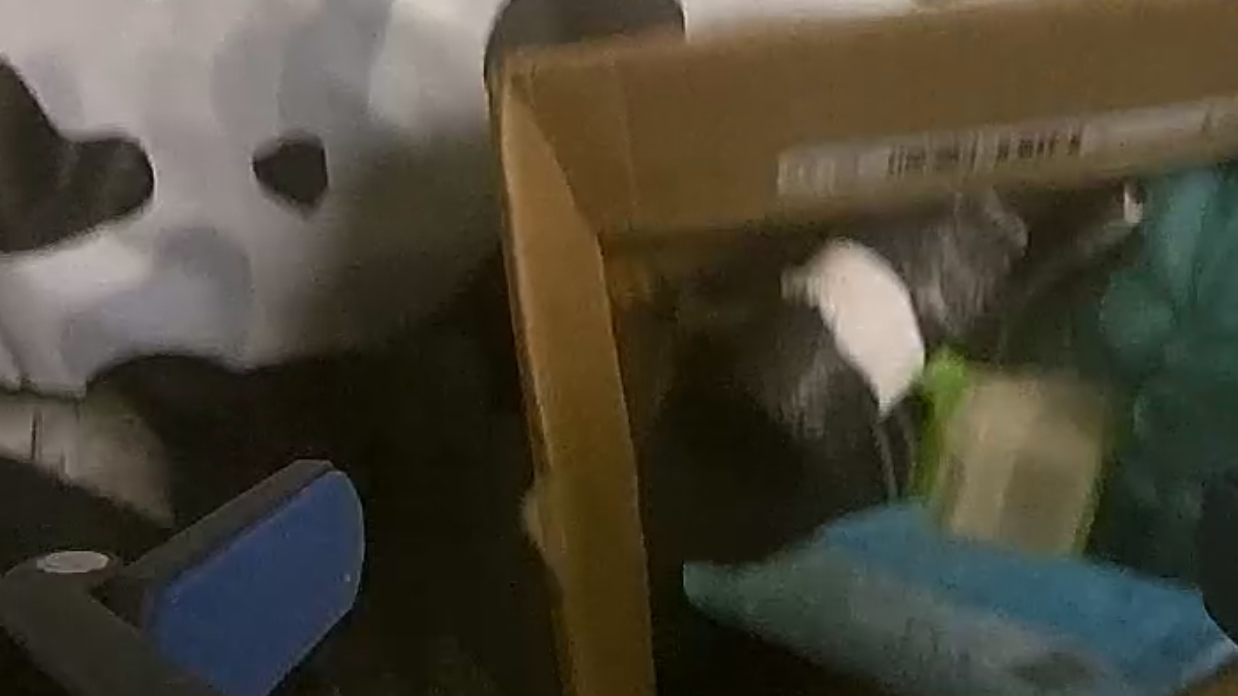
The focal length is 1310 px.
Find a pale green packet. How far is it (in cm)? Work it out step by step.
Position in the image: (1012, 454)
Edges: (922, 437), (1102, 474)
Apparent size = √((1102 − 922)² + (474 − 437)²) = 184 px
Real size ≈ 5.1 cm
Distance from the camera = focal length × real size / apparent size = 1310 × 5.1 / 184 = 36.3 cm
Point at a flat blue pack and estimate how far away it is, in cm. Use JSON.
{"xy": [951, 617], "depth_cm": 26.6}
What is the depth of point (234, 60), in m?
0.321
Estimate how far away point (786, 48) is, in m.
0.290
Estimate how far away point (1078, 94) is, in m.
0.326
